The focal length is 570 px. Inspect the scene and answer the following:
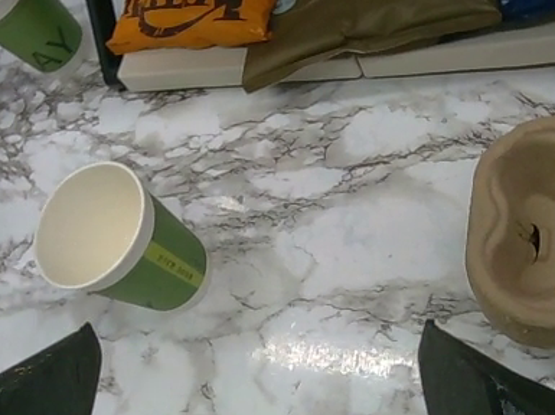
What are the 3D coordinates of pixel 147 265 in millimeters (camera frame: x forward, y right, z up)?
(359, -83, -37)

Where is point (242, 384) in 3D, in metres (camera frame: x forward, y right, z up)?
(0.392, -0.025, -0.125)

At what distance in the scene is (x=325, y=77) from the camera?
46.2 centimetres

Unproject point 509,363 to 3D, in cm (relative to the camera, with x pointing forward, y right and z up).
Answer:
(32.8, 13.9, -9.3)

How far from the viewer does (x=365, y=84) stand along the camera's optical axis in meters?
0.453

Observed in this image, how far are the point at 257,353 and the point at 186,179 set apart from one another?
6.69 inches

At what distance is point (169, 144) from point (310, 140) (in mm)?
137

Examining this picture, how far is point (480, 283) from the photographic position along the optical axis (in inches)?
10.41

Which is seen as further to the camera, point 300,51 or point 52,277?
point 300,51

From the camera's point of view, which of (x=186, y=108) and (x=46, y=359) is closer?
(x=46, y=359)

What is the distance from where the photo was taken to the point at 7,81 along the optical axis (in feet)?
2.159

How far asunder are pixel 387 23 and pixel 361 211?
129 mm

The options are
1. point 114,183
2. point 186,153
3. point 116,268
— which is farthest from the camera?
point 186,153

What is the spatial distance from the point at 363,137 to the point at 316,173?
0.045m

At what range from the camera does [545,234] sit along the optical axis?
0.299 metres

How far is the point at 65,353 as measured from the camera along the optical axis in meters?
0.122

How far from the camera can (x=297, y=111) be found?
1.541ft

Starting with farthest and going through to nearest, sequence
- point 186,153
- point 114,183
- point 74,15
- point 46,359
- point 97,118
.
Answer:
point 74,15 → point 97,118 → point 186,153 → point 114,183 → point 46,359

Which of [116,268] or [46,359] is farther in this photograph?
[116,268]

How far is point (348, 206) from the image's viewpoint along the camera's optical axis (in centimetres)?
41.6

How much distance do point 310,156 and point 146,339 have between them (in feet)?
0.634

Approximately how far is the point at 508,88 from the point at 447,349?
32.8cm

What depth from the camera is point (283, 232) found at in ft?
1.408
